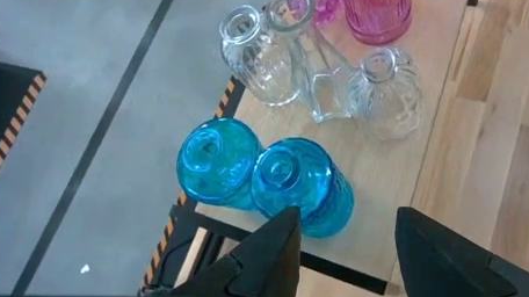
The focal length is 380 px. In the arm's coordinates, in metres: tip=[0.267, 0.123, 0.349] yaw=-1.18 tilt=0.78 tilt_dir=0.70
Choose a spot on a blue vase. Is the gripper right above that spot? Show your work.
Blue vase: at (299, 180)
Where the gripper would land: (420, 287)
Offset right in the picture ≈ -0.059 m
Offset up in the picture ≈ 0.057 m
Picture right, in the arm's axes = (cos(yaw), sin(yaw)) = (cos(-1.18), sin(-1.18)) = (0.381, -0.925)
Picture up, in the arm's axes = (-sin(yaw), cos(yaw)) = (0.925, 0.381)
Move = offset right * picture right + offset up * picture up = -0.059 * (0.381, -0.925) + 0.057 * (0.925, 0.381) = (0.030, 0.076) m
New position = tip + move = (0.267, 0.123) + (0.030, 0.076) = (0.297, 0.199) m
Distance to move = sqrt(0.030^2 + 0.076^2) = 0.082 m
Lined up (within 0.02 m)? 0.082 >= 0.02, so no
